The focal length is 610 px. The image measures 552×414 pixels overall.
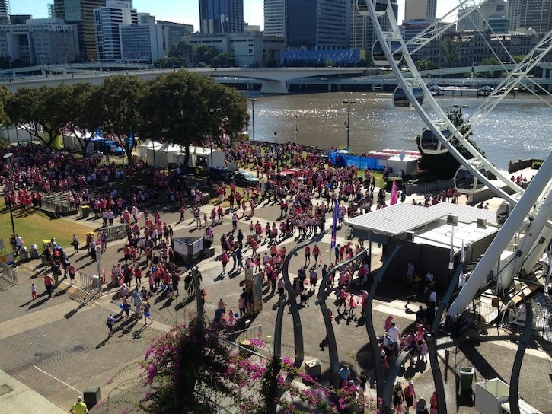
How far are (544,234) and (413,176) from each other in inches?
871

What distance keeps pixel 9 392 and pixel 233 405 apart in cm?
834

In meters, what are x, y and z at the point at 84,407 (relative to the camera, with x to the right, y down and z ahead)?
(-4.38, 4.59, 14.00)

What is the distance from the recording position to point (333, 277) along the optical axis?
22.9 meters

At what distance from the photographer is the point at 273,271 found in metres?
22.7

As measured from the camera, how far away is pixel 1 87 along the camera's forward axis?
62996 mm

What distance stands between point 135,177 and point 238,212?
45.9 ft

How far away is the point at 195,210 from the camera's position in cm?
3264

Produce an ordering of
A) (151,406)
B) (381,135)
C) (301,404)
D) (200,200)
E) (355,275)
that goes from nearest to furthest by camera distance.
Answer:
(151,406) → (301,404) → (355,275) → (200,200) → (381,135)

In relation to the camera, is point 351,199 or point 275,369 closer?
point 275,369

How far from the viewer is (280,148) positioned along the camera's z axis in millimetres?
57881

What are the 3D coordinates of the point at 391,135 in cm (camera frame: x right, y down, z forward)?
(1477, -918, 7751)

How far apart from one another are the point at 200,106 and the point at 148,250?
758 inches

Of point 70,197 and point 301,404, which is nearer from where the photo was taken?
point 301,404

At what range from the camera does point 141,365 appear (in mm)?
11538

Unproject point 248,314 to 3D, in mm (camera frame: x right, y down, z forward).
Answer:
(-915, 3600, 20369)

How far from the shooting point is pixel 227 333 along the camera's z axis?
17092 millimetres

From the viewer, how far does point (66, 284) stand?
23904 mm

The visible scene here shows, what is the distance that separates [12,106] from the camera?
58385 mm

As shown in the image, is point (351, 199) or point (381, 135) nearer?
point (351, 199)

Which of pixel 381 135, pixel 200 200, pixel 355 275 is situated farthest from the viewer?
pixel 381 135

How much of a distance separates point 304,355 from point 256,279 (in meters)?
3.85

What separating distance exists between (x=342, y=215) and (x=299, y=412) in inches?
872
